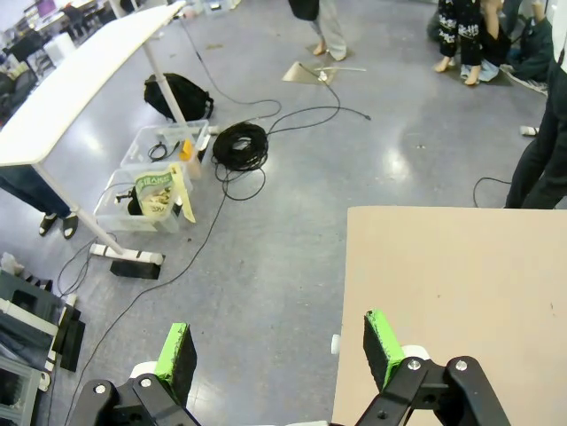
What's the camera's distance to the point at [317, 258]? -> 1.440 m
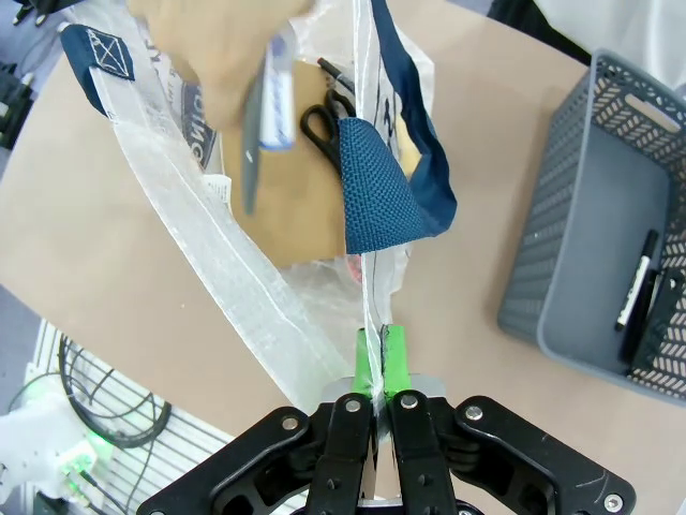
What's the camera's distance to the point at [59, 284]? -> 0.426 m
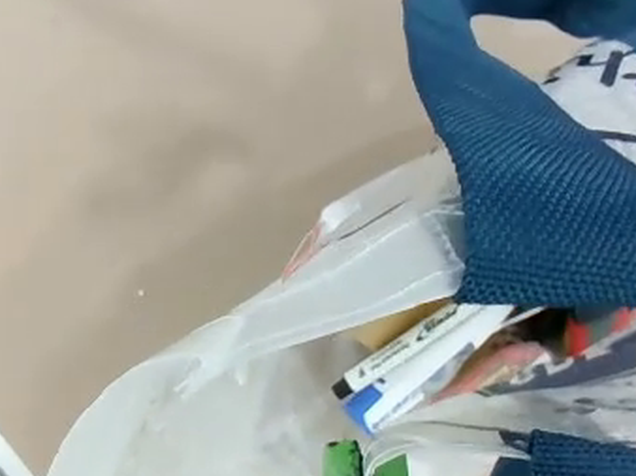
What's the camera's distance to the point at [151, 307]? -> 0.358 m
